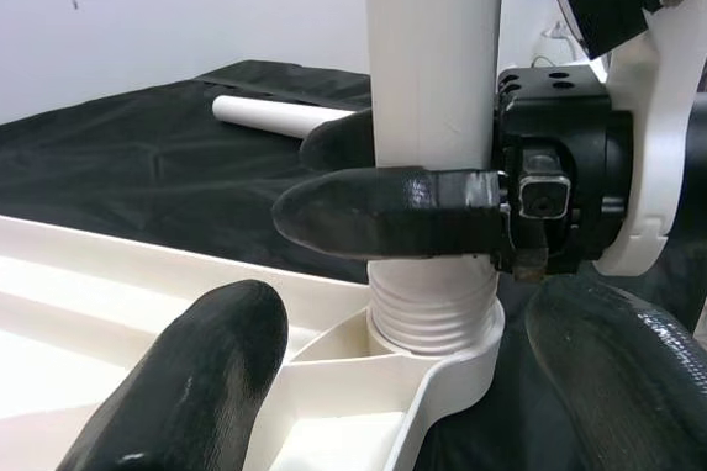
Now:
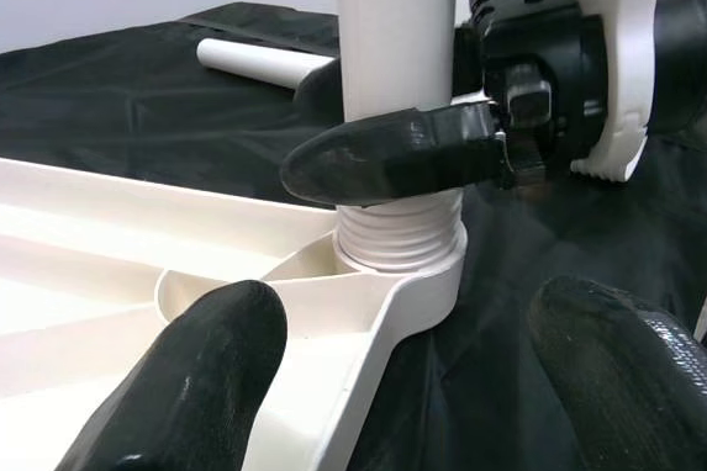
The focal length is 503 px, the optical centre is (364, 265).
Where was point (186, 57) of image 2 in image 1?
[203, 112]
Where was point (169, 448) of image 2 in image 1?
on the gripper
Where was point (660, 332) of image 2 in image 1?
on the gripper
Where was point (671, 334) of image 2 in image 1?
on the gripper
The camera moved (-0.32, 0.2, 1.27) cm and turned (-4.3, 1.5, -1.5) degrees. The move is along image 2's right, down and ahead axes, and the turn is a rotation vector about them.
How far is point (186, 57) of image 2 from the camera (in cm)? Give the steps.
Same point in image 1: (203, 112)
Lens distortion: small
With the camera's turn undone = (203, 112) rotated by (4.3, -1.5, 1.5) degrees = (189, 64)
Shift in y = 64 - 57 = 7 px, too small to triangulate
Depth ≈ 46.9 cm
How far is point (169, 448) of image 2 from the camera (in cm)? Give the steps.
Same point in image 1: it moves with the camera, so can't triangulate
Depth ≈ 5.7 cm
